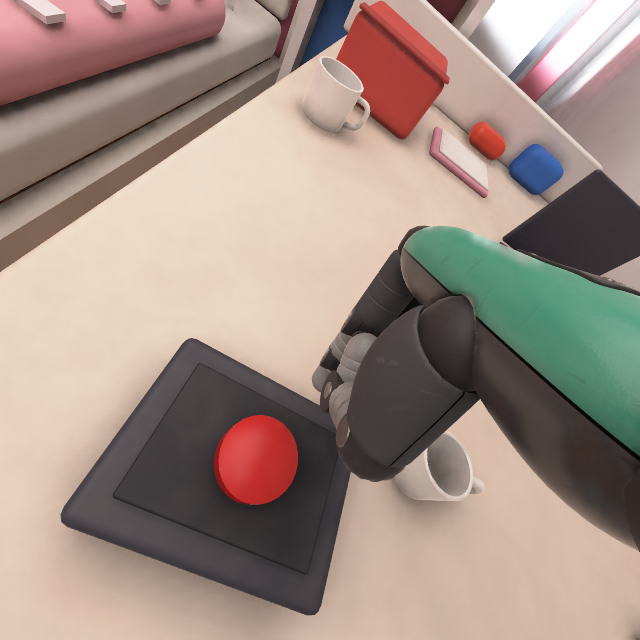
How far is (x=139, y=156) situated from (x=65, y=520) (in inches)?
45.02

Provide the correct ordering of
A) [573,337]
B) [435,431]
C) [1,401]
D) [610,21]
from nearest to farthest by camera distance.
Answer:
[573,337] < [435,431] < [1,401] < [610,21]

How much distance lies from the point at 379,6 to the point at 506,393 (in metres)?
1.034

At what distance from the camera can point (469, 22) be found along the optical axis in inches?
38.96

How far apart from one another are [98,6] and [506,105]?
1220mm

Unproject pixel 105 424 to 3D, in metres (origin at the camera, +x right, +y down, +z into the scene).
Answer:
(-0.174, 0.085, 0.253)

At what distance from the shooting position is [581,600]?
399 mm

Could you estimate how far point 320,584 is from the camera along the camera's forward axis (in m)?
0.219

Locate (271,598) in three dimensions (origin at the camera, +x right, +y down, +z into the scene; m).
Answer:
(-0.032, 0.183, 0.204)

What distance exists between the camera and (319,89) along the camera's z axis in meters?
0.601

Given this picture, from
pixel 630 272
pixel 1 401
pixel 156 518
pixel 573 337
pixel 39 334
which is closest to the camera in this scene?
pixel 573 337

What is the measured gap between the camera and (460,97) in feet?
3.588

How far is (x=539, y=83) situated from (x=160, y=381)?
8.196ft

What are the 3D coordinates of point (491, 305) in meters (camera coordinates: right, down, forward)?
(0.046, -0.004, 0.083)

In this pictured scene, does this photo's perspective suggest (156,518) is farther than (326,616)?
No

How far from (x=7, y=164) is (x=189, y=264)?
2.227ft

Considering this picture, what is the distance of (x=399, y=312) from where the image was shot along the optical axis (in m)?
0.173

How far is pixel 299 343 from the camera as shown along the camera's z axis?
0.378m

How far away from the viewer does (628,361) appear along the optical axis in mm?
57

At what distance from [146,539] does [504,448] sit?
0.474 metres

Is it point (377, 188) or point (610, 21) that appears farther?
point (610, 21)

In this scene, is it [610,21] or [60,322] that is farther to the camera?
[610,21]

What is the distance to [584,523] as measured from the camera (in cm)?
47.0
